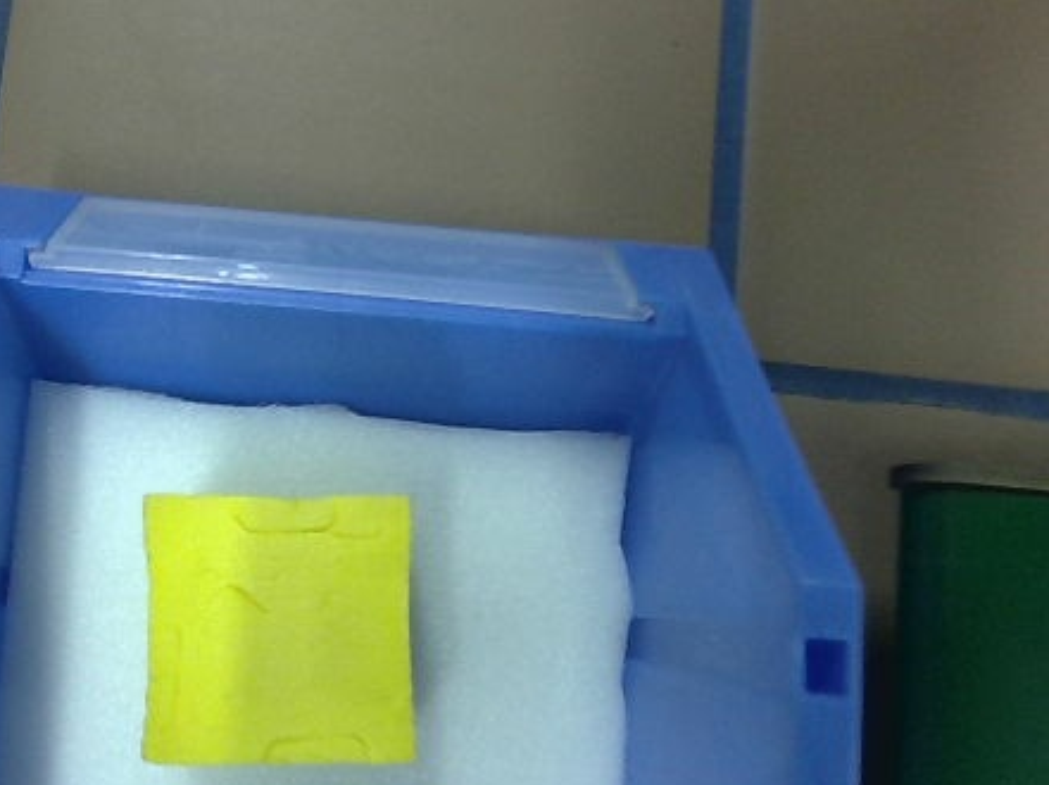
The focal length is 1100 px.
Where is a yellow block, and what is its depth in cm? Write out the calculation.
Pixel: (279, 598)
Opposite edges: (279, 500), (279, 762)
Apparent size = 762 - 500 = 262 px
Actual size: about 5.7 cm
Distance from the camera = focal length * actual size / apparent size = 1100 * 5.7 / 262 = 23.9 cm
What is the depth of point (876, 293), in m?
0.348
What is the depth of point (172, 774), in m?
0.298
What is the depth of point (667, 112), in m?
0.352
